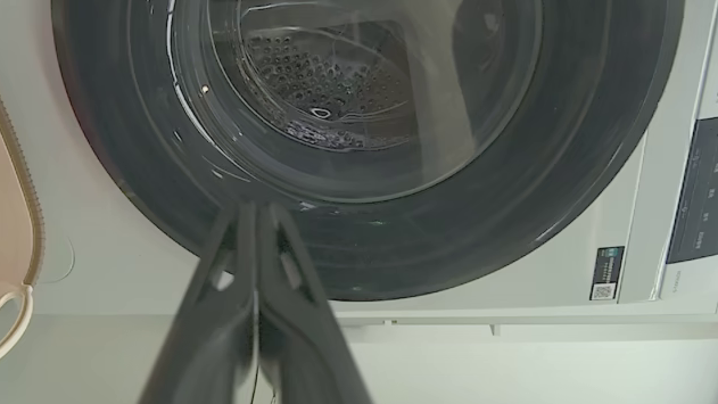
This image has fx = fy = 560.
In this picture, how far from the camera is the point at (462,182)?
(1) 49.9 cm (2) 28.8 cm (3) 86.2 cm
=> 1
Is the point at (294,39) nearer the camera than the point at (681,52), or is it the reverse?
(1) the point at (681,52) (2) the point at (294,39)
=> 1
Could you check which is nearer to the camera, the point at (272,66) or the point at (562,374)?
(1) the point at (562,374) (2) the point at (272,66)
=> 2
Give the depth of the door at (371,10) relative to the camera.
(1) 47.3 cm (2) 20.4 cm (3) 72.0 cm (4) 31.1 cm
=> 1
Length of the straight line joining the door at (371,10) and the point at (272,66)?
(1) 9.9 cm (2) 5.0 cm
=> 1
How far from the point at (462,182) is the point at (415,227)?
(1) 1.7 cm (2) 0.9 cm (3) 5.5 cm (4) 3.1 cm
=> 3
